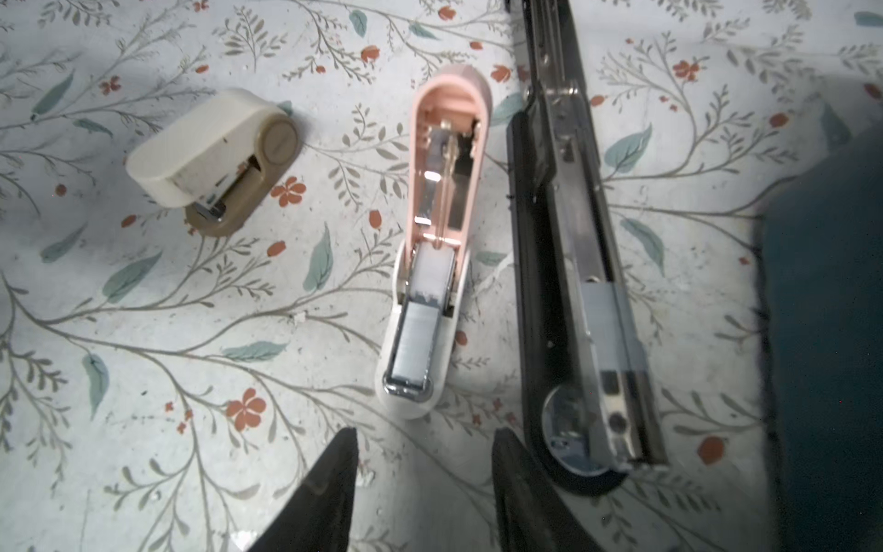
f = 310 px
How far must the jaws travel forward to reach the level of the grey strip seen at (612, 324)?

It's 1.5 centimetres.

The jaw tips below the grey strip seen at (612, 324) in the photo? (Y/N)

Y.

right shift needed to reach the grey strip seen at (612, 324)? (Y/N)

Y

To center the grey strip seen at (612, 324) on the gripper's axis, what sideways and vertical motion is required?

You'd move 5.9 centimetres right and 3.0 centimetres up.

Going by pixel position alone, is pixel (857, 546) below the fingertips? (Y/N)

Y.

